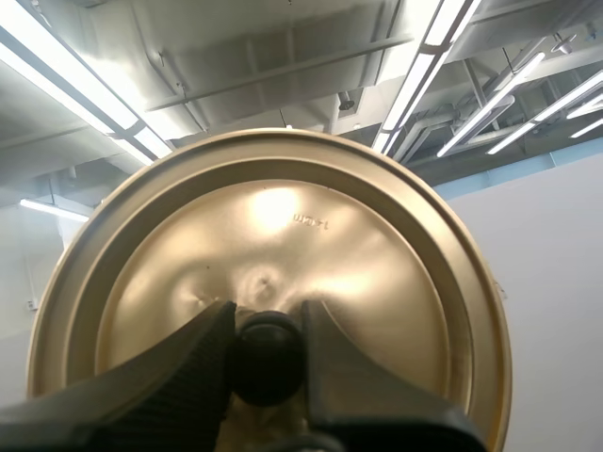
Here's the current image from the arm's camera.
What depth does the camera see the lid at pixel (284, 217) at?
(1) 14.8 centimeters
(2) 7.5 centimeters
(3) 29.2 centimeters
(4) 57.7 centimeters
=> (1) 14.8 centimeters
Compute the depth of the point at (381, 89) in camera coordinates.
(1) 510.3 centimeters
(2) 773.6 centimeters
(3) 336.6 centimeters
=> (3) 336.6 centimeters
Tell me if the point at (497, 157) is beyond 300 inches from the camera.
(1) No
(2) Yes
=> (1) No
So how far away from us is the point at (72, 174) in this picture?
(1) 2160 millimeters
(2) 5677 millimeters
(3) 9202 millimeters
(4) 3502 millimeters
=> (4) 3502 millimeters
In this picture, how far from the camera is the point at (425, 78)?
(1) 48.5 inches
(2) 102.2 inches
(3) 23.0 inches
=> (2) 102.2 inches
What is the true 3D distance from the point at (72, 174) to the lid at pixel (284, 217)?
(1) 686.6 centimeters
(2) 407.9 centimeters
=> (2) 407.9 centimeters
